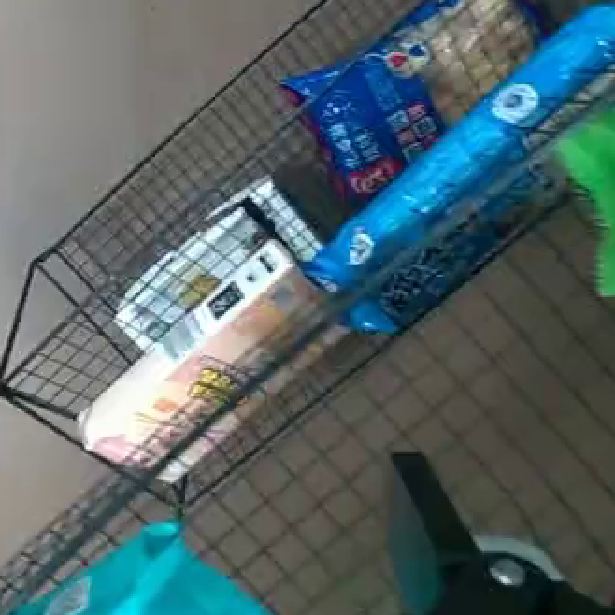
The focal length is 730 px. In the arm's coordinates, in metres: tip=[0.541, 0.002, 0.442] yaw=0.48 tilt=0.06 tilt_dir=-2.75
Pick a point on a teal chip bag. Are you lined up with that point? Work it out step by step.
Teal chip bag: at (150, 595)
Where the gripper would land: (240, 223)
Offset right in the picture ≈ -0.016 m
Offset up in the picture ≈ -0.073 m
Picture right, in the arm's axes = (cos(yaw), sin(yaw)) = (cos(0.48), sin(0.48)) = (0.887, 0.462)
Picture up, in the arm's axes = (-sin(yaw), cos(yaw)) = (-0.462, 0.887)
Move = offset right × picture right + offset up × picture up = -0.016 × (0.887, 0.462) + (-0.073) × (-0.462, 0.887) = (0.020, -0.072) m
Goal = tip + move = (0.541, 0.002) + (0.020, -0.072) = (0.561, -0.070) m
Length of the move = √(0.020² + (-0.072)²) = 0.075 m
Lined up (within 0.02 m)? 0.075 ≥ 0.02, so no
